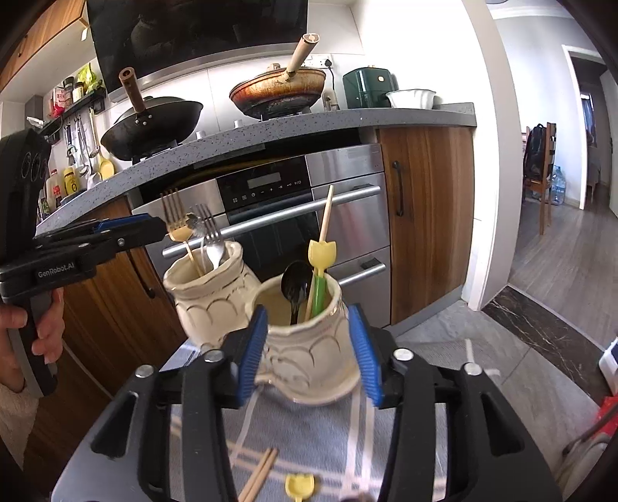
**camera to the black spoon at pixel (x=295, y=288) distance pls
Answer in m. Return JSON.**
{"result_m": 0.214}

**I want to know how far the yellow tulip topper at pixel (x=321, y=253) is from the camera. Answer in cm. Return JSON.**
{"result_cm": 20.5}

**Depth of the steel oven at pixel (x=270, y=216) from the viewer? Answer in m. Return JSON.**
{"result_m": 0.461}

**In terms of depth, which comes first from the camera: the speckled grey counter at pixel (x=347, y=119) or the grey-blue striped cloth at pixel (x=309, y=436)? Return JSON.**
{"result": "grey-blue striped cloth"}

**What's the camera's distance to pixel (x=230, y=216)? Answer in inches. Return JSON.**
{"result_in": 18.7}

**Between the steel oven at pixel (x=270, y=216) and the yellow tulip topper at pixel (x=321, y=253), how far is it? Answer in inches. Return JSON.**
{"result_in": 11.0}

